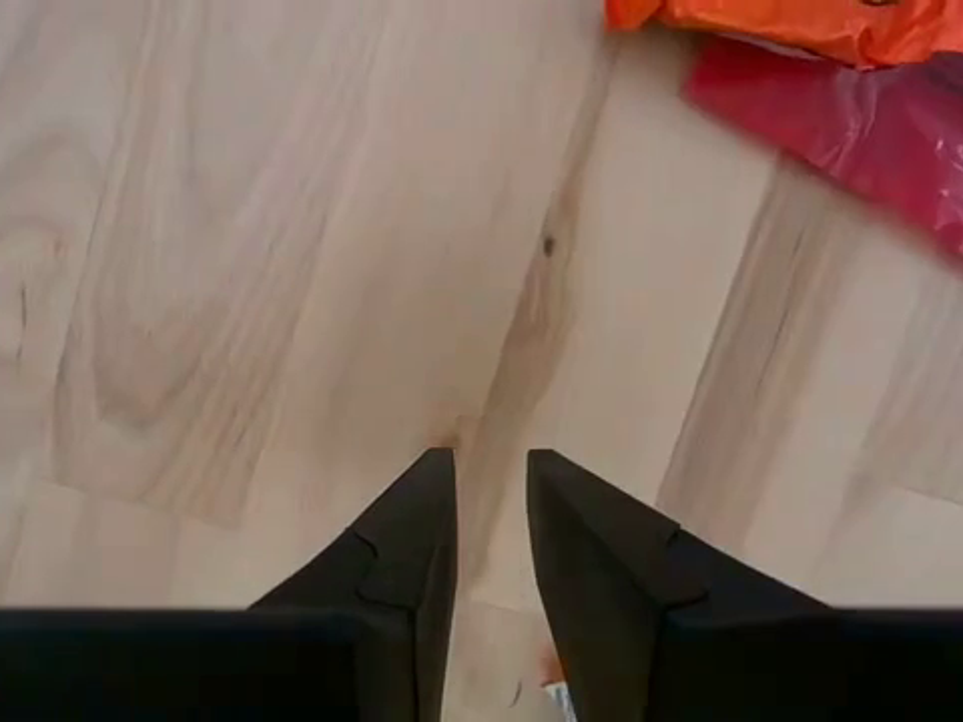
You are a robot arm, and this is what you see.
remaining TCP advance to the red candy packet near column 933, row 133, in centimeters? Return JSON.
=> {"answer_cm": 5.4}
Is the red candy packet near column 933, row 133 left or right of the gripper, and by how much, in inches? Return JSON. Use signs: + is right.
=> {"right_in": 4.0}
